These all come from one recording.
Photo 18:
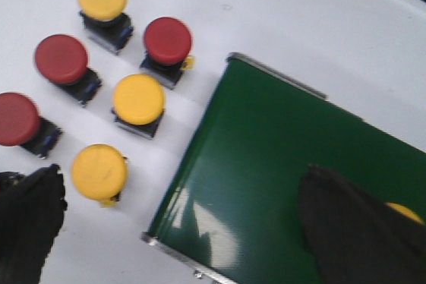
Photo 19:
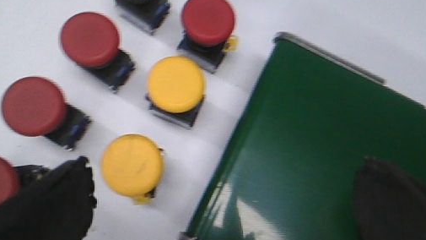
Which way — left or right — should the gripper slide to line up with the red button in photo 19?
Left
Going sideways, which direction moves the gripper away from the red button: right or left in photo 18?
Right
